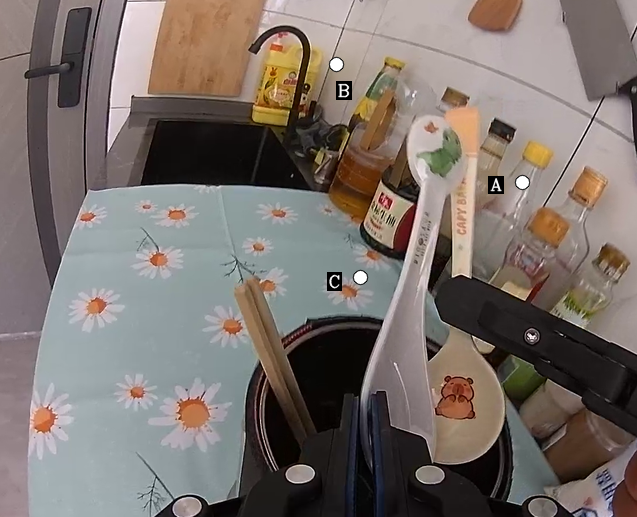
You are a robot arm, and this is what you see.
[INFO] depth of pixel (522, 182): 0.355 m
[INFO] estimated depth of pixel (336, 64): 0.925 m
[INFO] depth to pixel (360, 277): 0.468 m
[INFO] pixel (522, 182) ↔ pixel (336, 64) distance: 0.758 m
